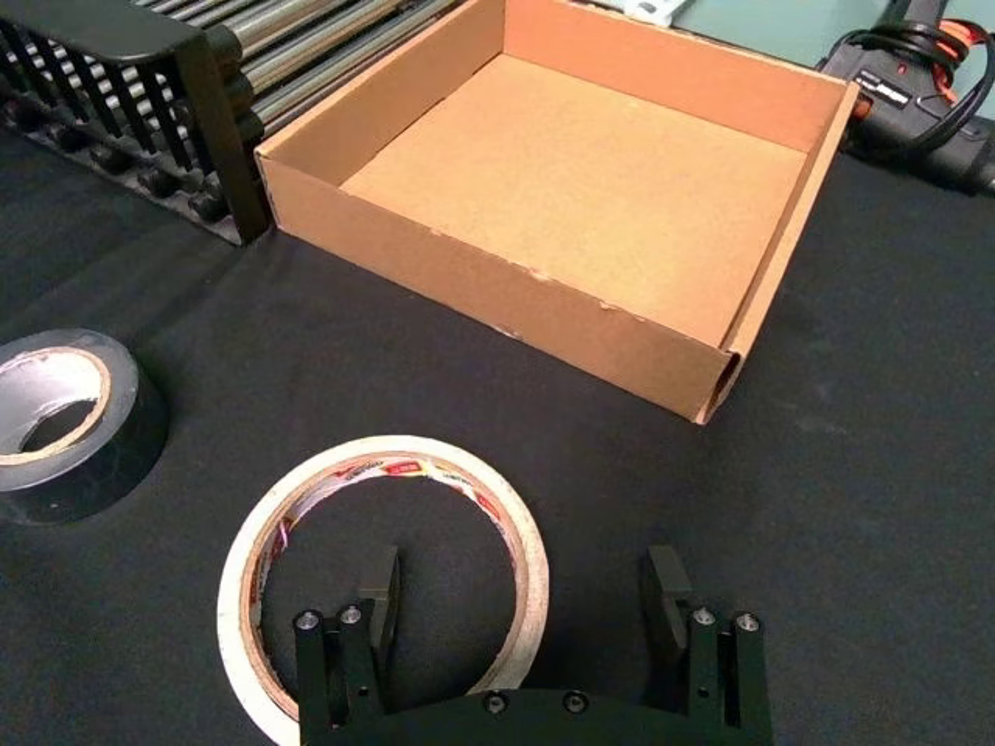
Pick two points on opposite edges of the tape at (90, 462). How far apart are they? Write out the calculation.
True size: about 6.2 cm
Edges: (83, 330), (83, 516)
Size in pixels = 516 - 330 = 186 px
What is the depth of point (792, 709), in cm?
16.4
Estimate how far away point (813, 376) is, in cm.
23.2
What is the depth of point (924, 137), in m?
0.294
